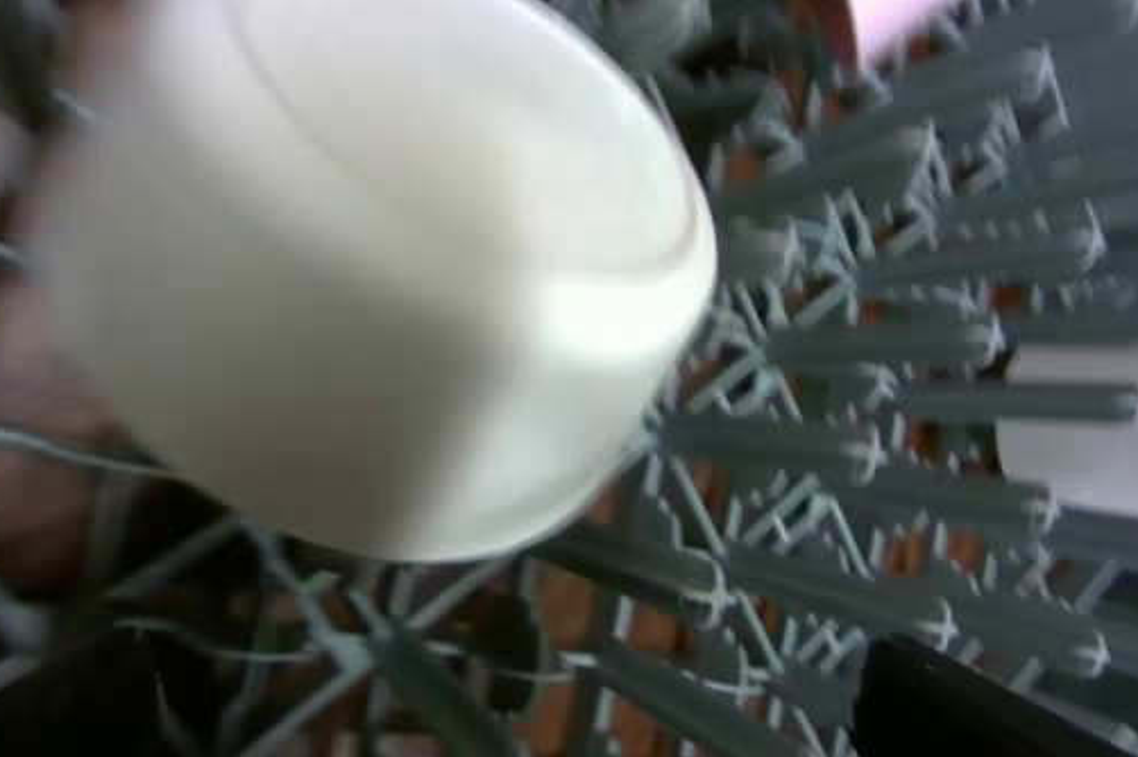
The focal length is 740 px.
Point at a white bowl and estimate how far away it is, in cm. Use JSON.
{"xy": [379, 234], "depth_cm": 8.7}
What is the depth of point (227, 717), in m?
0.180
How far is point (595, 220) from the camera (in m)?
0.111
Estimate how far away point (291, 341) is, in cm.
9.1
